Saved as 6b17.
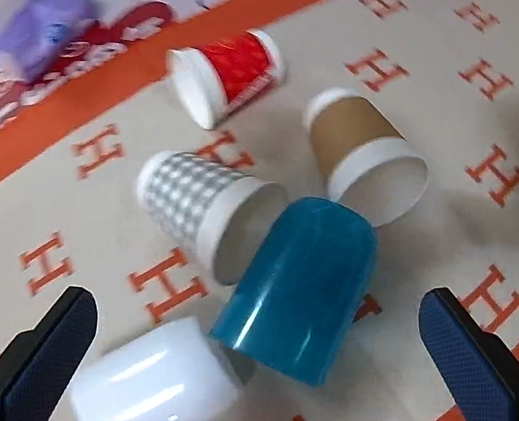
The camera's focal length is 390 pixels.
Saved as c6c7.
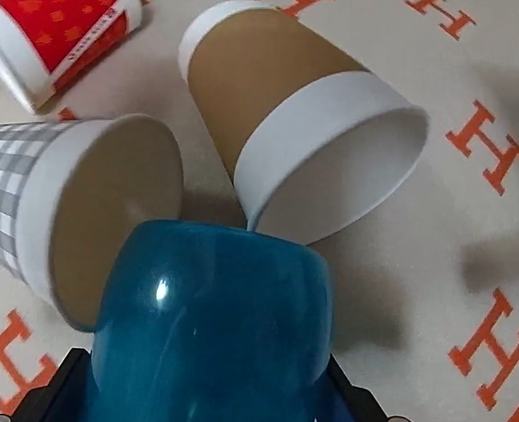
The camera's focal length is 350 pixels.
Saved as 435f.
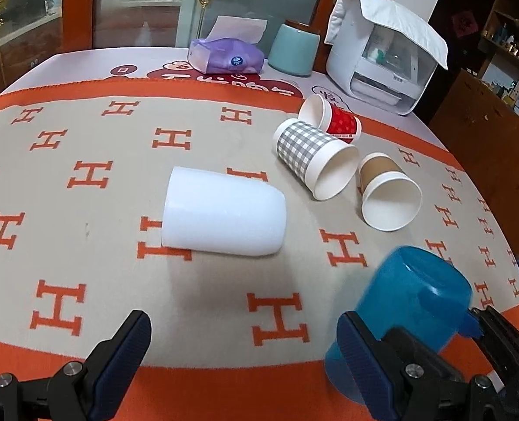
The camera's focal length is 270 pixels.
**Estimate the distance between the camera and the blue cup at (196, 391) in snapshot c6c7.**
Estimated at 0.070 meters.

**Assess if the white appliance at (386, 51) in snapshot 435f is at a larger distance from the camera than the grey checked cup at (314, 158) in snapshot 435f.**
yes

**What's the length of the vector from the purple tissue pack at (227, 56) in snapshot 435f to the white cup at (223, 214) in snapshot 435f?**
That's roughly 0.429 meters.

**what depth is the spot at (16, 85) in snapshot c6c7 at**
About 0.126 meters from the camera.

